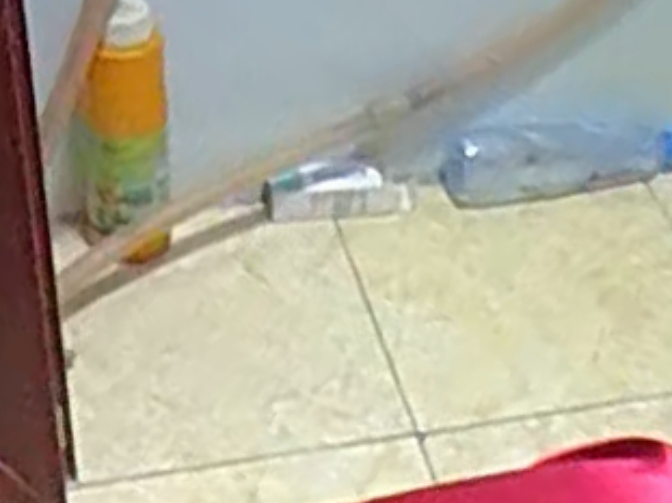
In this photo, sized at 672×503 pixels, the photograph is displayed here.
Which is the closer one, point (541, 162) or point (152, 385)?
point (152, 385)

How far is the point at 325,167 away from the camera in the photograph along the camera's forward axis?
1228 mm

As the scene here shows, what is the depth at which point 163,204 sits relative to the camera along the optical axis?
1130 mm

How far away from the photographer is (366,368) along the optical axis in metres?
1.109

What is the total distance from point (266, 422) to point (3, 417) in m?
0.271

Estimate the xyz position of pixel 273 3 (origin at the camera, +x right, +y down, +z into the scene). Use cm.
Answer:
(-5.7, -22.5, 120.1)

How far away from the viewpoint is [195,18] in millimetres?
1228

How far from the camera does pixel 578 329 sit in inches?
44.80

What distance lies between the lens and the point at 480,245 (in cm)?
123.7

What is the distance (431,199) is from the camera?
1.270 meters

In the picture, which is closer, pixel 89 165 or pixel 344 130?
pixel 89 165

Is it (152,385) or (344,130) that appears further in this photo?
(344,130)

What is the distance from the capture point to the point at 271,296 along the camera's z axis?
3.781 ft

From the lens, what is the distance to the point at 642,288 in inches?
46.79

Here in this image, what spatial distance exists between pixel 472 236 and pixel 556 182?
0.316 feet

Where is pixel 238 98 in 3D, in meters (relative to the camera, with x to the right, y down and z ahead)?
(-0.092, -0.145, 1.261)

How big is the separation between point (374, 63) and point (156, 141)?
253mm

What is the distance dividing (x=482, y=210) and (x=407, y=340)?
193 mm

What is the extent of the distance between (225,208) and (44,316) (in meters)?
0.448

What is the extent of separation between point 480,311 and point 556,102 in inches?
9.66

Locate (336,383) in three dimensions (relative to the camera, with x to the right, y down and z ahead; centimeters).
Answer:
(0.0, 10.7, 109.5)
